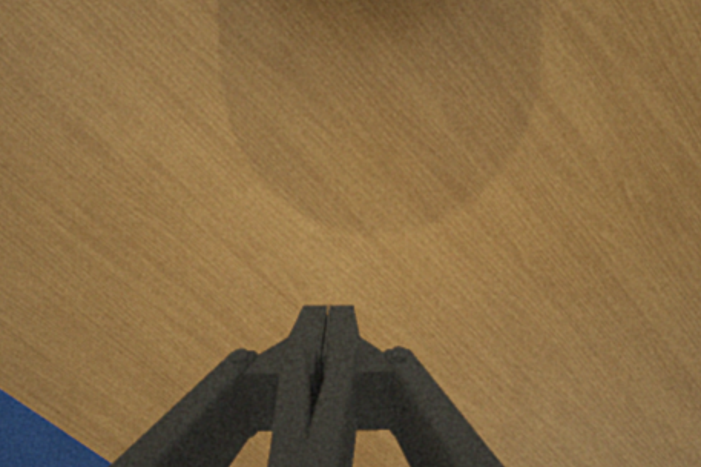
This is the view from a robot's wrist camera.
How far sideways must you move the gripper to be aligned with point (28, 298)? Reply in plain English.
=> The left/right displacement of point (28, 298) relative to the tool tip is 26.9 centimeters left.
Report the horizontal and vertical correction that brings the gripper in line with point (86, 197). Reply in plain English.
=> For the TCP to aim directly at point (86, 197), the required in-plane correction is 19.3 centimeters left and 1.9 centimeters up.
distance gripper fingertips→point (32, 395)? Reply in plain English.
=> Measured from the fingertips, point (32, 395) is 37.5 centimeters away.
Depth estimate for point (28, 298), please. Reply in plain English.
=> Point (28, 298) lies at roughly 25.4 centimeters from the camera.
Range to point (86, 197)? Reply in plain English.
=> The depth at point (86, 197) is 22.4 centimeters.
